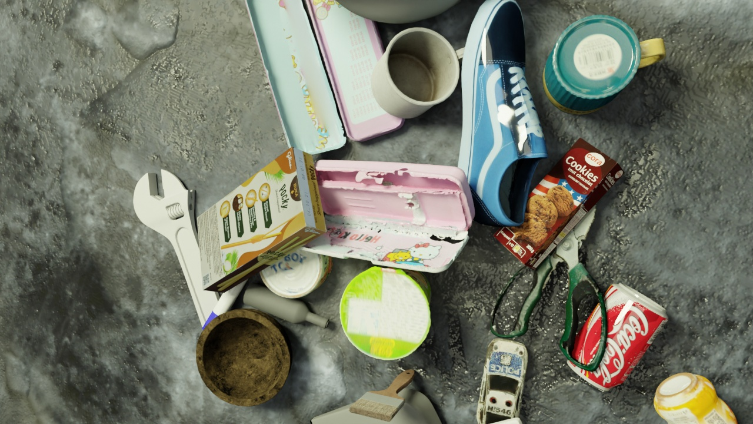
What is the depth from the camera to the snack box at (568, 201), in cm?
59.1
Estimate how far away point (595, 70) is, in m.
0.506
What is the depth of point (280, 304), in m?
0.675
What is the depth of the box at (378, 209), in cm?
58.6
